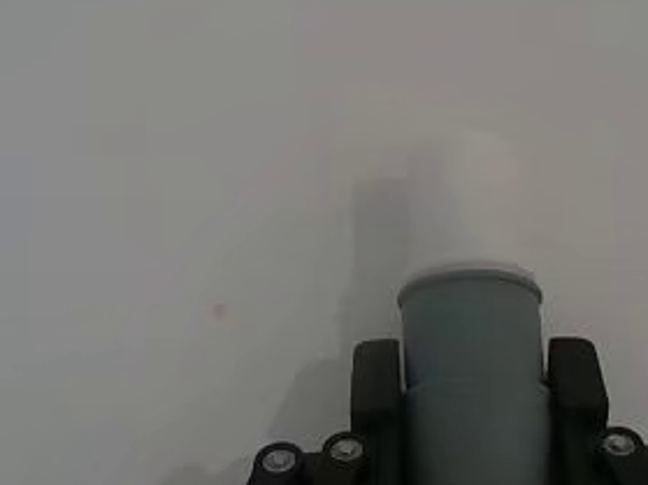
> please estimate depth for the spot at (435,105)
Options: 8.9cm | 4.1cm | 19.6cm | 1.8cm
19.6cm
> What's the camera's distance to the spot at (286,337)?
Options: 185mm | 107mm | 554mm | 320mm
185mm
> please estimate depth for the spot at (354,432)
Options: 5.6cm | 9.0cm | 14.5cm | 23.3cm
14.5cm
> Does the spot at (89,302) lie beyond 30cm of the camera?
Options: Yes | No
No
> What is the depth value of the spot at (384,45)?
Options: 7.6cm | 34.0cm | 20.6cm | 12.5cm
20.6cm
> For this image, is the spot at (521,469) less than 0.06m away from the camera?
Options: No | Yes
No
